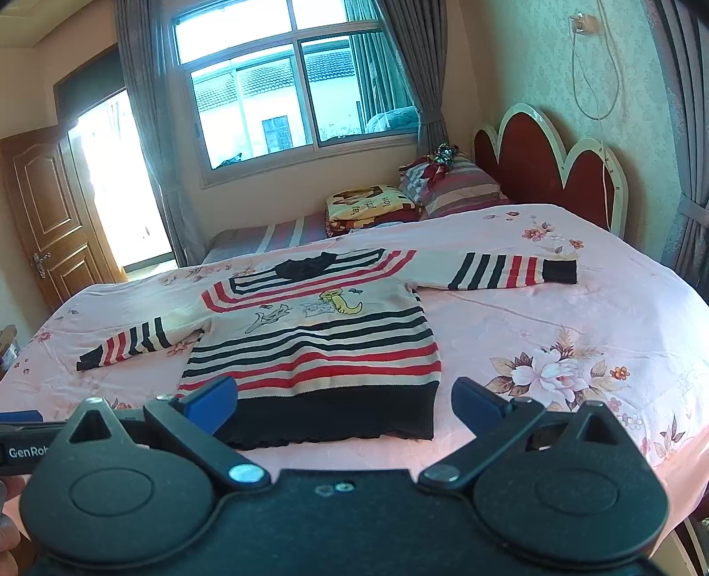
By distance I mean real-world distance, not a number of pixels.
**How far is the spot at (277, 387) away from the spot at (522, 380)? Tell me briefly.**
~14 inches

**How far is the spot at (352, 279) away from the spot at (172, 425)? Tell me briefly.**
~26 inches

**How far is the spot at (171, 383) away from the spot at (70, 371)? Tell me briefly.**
~15 inches

